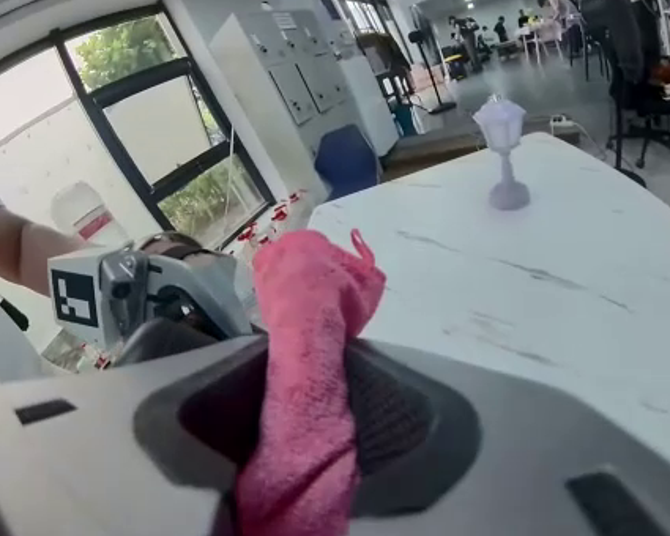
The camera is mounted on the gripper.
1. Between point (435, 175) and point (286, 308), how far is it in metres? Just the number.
0.59
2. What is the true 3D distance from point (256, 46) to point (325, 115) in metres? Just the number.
0.73
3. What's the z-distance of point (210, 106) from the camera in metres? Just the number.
1.55
